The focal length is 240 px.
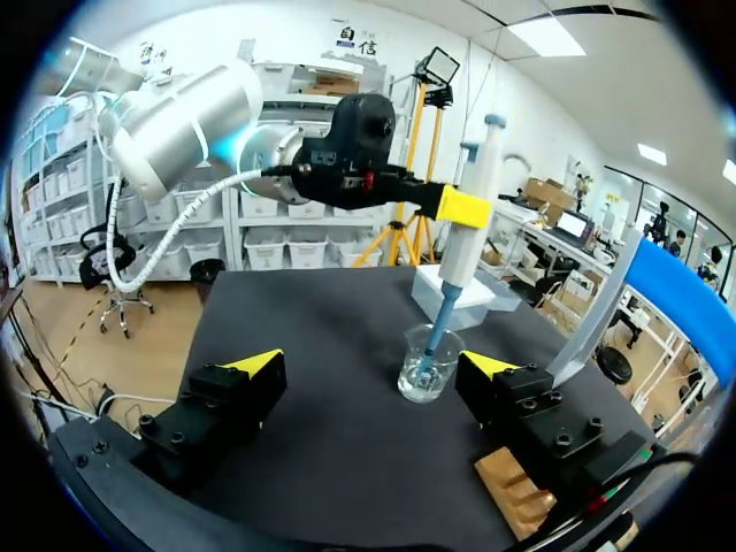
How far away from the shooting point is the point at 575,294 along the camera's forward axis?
92.37 inches

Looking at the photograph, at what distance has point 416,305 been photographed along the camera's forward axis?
455 mm

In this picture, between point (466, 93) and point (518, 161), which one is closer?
point (466, 93)

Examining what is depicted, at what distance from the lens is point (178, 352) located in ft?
3.27

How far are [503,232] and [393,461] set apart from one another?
3.20m

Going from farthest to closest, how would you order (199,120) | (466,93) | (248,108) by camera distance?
(466,93) → (248,108) → (199,120)

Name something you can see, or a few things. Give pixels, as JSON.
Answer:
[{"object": "beaker", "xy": [428, 368]}]

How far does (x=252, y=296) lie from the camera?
407 millimetres

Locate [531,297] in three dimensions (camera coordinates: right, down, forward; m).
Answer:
(1.041, 0.188, 1.338)

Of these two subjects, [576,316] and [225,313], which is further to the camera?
[576,316]

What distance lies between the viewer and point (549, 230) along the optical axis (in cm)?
158.2

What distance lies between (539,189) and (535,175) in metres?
0.40

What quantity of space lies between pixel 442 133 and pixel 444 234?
1.06m

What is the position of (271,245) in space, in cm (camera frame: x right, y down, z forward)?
(-70.2, -16.0, 158.9)

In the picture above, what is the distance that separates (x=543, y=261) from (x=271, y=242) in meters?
3.15

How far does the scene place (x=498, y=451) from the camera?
0.603ft

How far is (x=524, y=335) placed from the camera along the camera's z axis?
39.7 cm

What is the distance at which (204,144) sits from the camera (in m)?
0.17
